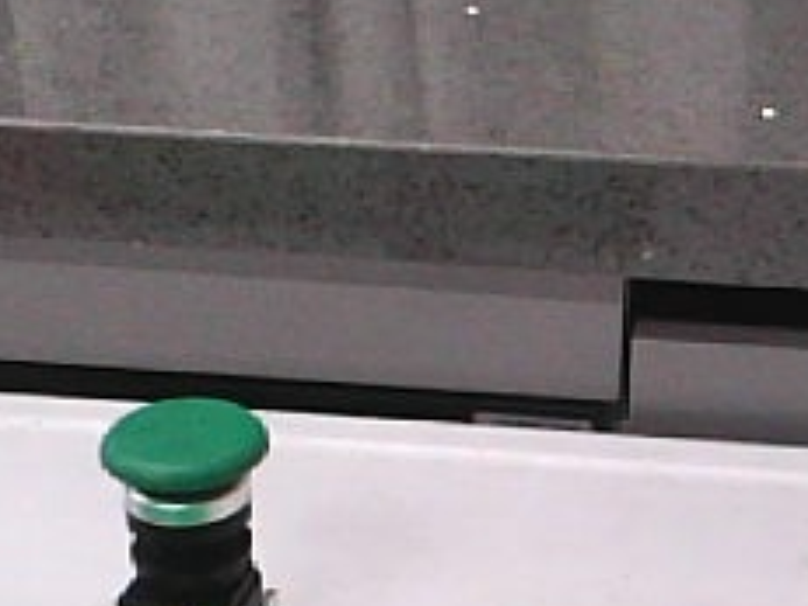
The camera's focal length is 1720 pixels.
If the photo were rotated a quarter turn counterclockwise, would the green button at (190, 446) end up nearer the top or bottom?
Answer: bottom
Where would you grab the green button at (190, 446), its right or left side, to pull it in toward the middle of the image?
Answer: right
